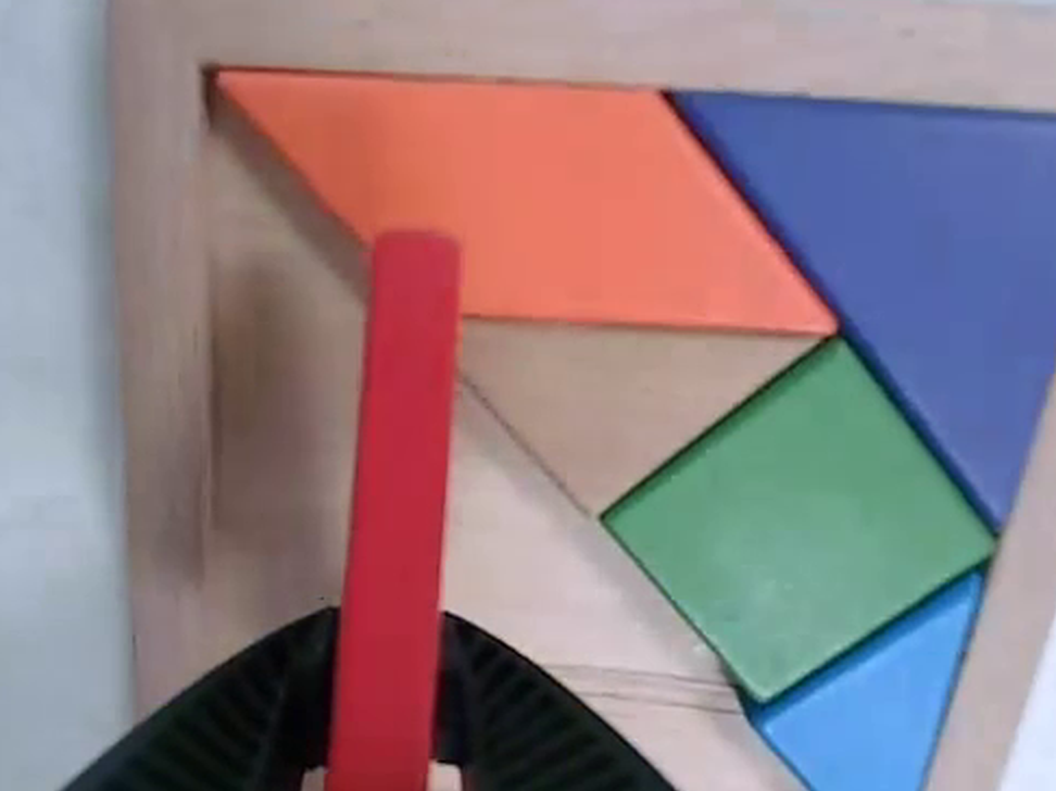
> Which direction, left or right, would the orange parallelogram need to go to end up on the other side of the dark blue triangle at pixel (928, 235) as seen by the camera?
Right
> If a cover slid in from the right edge of the image, would the light blue triangle at pixel (872, 716) be hidden after or before the orange parallelogram?
Before
> As a diptych made by cutting this image in two, which panel omits the green square, right or left?
Left
> Picture a shutter sliding up over the image from the bottom. Which gets covered first: the green square or the light blue triangle at pixel (872, 716)?
The light blue triangle
> Which way, left or right, should the robot turn its wrist to bring the light blue triangle at pixel (872, 716) to the middle of the picture?
Right
> A graduated filter darkens the photo progressively toward its bottom edge. Which of the light blue triangle at pixel (872, 716) or the green square gets darkened more?
The light blue triangle
